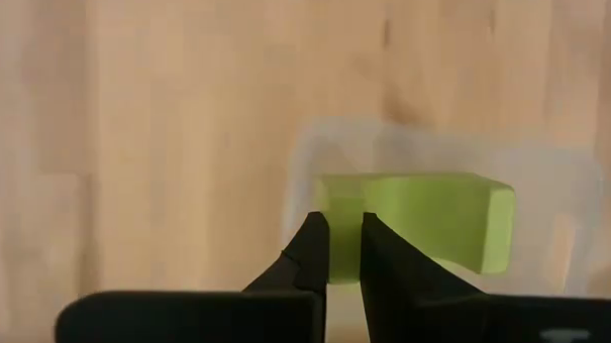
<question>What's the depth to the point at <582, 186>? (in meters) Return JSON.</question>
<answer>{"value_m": 0.294}</answer>
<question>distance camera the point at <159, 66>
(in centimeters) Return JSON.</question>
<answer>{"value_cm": 27.7}</answer>
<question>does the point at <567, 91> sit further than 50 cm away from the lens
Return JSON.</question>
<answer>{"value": false}</answer>
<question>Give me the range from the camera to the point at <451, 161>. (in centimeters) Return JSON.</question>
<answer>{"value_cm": 28.7}</answer>
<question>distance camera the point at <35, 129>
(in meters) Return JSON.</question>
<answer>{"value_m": 0.278}</answer>
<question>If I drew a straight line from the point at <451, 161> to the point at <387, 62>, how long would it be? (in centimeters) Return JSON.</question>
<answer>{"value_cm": 10.5}</answer>
